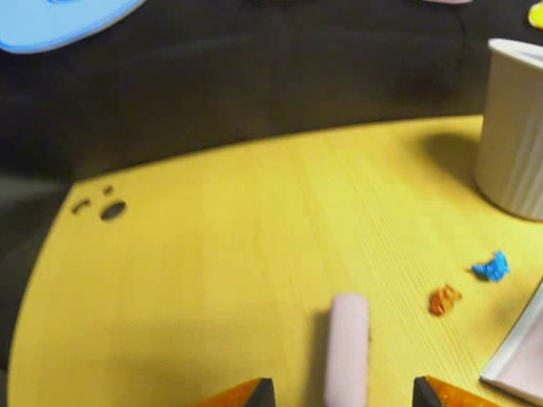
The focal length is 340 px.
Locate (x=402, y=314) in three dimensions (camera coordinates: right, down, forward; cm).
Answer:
(12.1, 11.9, 28.3)

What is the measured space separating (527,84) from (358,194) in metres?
0.26

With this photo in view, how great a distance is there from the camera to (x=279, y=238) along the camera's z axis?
1.244 ft

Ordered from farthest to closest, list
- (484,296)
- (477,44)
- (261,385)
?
(477,44) > (484,296) > (261,385)

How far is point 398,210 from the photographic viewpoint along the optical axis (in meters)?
0.39

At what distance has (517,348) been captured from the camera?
0.22 m

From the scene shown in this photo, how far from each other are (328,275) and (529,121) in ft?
0.96

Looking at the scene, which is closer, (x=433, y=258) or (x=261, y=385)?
(x=261, y=385)

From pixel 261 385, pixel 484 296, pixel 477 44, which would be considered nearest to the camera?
pixel 261 385

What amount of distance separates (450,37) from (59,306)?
0.68 meters

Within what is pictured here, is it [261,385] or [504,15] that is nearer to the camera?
[261,385]

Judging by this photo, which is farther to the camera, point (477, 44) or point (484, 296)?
point (477, 44)

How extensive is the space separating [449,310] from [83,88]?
53.7 cm

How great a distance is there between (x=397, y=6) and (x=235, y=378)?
52.3 centimetres

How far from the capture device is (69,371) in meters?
0.28

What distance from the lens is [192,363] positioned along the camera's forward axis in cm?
27.6

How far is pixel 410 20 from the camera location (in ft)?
1.23

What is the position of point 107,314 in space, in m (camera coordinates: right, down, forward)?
(-0.191, 0.134, 0.330)

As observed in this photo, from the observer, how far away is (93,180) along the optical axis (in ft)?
1.76

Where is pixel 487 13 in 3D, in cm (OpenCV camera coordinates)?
(29.5, -33.7, 34.8)

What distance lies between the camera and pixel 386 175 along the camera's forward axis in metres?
0.44

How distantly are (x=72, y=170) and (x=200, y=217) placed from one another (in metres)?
0.27

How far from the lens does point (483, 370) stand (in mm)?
215
